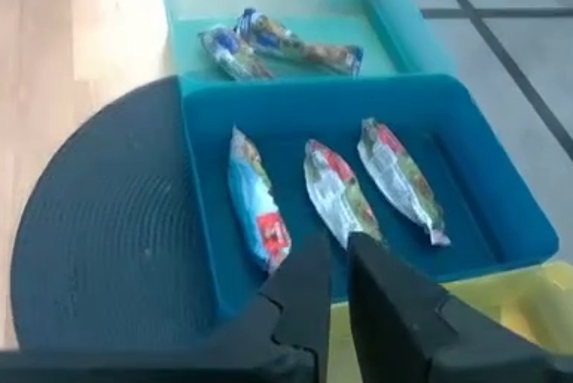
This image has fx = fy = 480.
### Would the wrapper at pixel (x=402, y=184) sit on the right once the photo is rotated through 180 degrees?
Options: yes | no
no

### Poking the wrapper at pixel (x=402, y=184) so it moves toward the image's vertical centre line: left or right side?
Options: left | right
right

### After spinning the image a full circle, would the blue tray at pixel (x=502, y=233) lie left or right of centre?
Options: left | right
right

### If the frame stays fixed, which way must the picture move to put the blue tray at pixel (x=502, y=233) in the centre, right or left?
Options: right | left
left

